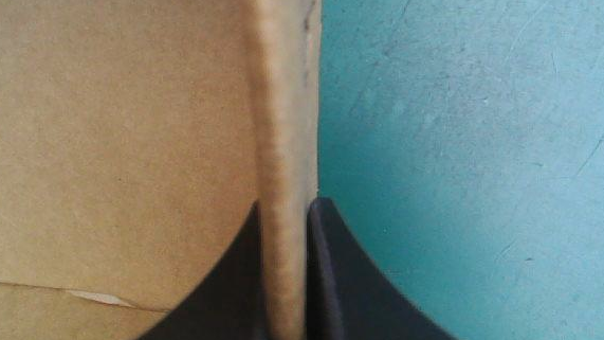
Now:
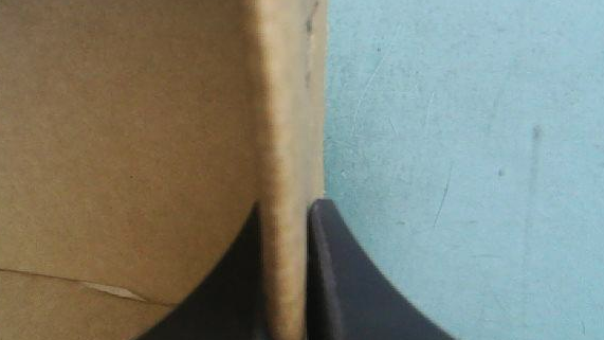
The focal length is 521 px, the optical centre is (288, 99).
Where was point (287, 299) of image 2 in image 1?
moved
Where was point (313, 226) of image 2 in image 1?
on the gripper
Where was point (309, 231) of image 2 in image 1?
on the gripper
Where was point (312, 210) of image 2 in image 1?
on the gripper
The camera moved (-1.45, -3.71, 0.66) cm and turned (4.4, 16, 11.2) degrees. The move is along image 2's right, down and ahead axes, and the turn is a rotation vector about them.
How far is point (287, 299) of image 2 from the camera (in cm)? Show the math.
Same point in image 1: it moved, so can't triangulate
Depth ≈ 8.5 cm
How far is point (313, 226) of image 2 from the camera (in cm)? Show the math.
Same point in image 1: it moves with the camera, so can't triangulate
Depth ≈ 10.3 cm
